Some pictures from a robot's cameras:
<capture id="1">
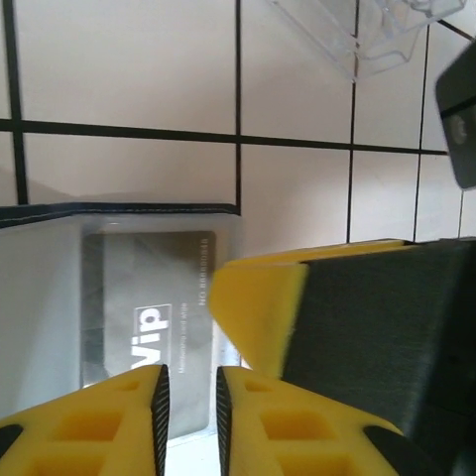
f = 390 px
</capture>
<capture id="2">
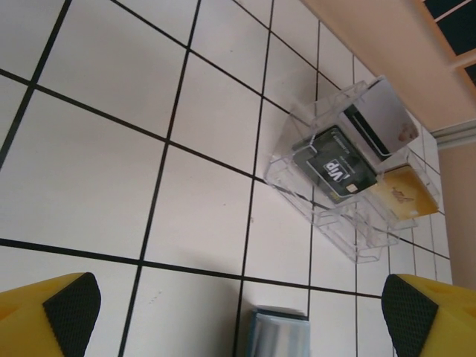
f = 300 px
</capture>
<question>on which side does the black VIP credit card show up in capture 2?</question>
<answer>right</answer>
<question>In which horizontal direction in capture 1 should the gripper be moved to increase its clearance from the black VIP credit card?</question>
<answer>right</answer>
